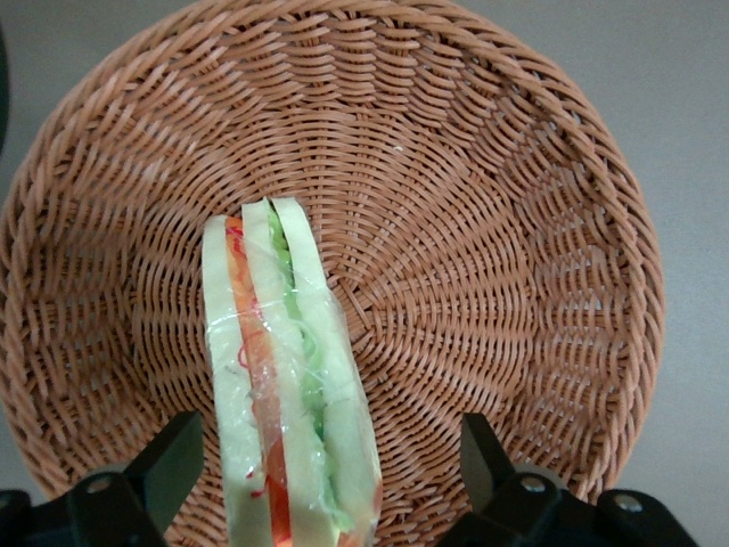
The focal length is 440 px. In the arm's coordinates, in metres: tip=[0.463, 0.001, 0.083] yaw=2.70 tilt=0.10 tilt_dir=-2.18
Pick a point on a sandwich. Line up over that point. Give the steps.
Sandwich: at (291, 388)
Going straight down, the gripper lands at: (334, 420)
Offset right in the image ≈ -0.013 m
Offset up in the image ≈ 0.018 m
Image right, in the arm's axes = (cos(yaw), sin(yaw)) = (cos(2.70), sin(2.70)) = (-0.904, 0.427)
Image up, in the arm's axes = (-sin(yaw), cos(yaw)) = (-0.427, -0.904)
Move = offset right × image right + offset up × image up = -0.013 × (-0.904, 0.427) + 0.018 × (-0.427, -0.904) = (0.004, -0.022) m
New position = tip + move = (0.463, 0.001) + (0.004, -0.022) = (0.467, -0.021) m
Distance to move = √(0.004² + (-0.022)²) = 0.022 m
Lined up before the move (within 0.02 m)? 0.022 ≥ 0.02, so no
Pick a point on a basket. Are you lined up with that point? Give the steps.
Basket: at (489, 227)
Going straight down, the gripper lands at: (334, 420)
Offset right in the image ≈ 0.078 m
Offset up in the image ≈ 0.074 m
Image right, in the arm's axes = (cos(yaw), sin(yaw)) = (cos(2.70), sin(2.70)) = (-0.904, 0.427)
Image up, in the arm's axes = (-sin(yaw), cos(yaw)) = (-0.427, -0.904)
Move = offset right × image right + offset up × image up = 0.078 × (-0.904, 0.427) + 0.074 × (-0.427, -0.904) = (-0.102, -0.034) m
New position = tip + move = (0.463, 0.001) + (-0.102, -0.034) = (0.361, -0.033) m
Distance to move = √((-0.102)² + (-0.034)²) = 0.108 m
Lined up (within 0.02 m)? 0.108 ≥ 0.02, so no
